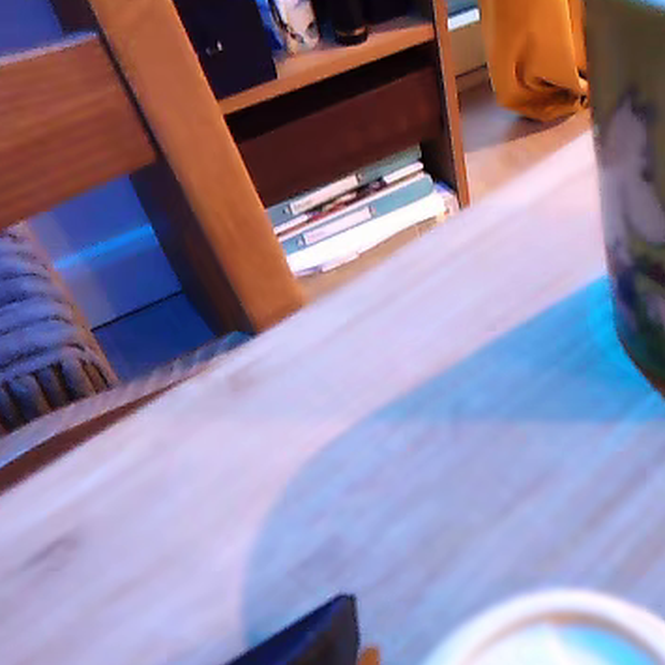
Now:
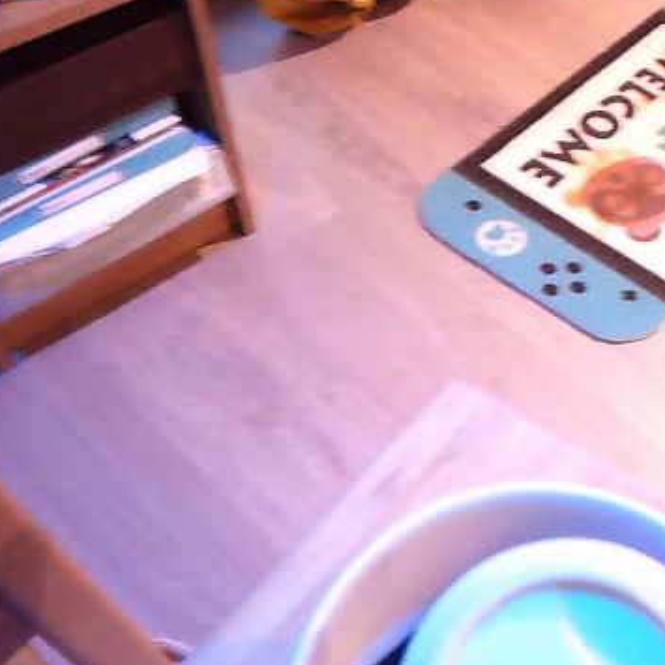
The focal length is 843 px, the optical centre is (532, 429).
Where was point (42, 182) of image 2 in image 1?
[308, 213]
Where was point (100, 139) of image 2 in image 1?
[358, 179]
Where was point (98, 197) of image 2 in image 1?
[350, 231]
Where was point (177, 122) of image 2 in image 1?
[419, 169]
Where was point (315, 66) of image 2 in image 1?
[538, 145]
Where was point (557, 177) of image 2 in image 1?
out of view
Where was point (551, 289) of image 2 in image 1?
out of view
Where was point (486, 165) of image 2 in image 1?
out of view
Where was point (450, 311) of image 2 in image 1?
hidden
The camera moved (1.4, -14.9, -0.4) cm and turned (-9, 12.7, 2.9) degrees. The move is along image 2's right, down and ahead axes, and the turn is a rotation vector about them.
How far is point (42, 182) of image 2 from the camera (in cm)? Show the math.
In image 1: (308, 213)
Lens distortion: small
Corrected for the turn = (308, 213) rotated by (9, -12.7, -2.9) degrees = (54, 54)
Shift in y = 54 − 182 = -128 px
Pixels from centre = 54 − 429 = -375 px
Depth = (focal length × move down − pixels from centre × move ahead) ÷ shift = (843 × (-14.9) − (-375) × (-0.4)) ÷ (-128) = (-12560.7 − 150) ÷ (-128) = -12710.7 ÷ (-128) = 99.3 cm
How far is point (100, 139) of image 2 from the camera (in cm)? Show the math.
In image 1: (358, 179)
Lens distortion: small
Corrected for the turn = (358, 179) rotated by (9, -12.7, -2.9) degrees = (113, 15)
Shift in y = 15 − 139 = -124 px
Pixels from centre = 15 − 429 = -414 px
Depth = (focal length × move down − pixels from centre × move ahead) ÷ shift = (843 × (-14.9) − (-414) × (-0.4)) ÷ (-124) = (-12560.7 − 165.6) ÷ (-124) = -12726.3 ÷ (-124) = 102.6 cm
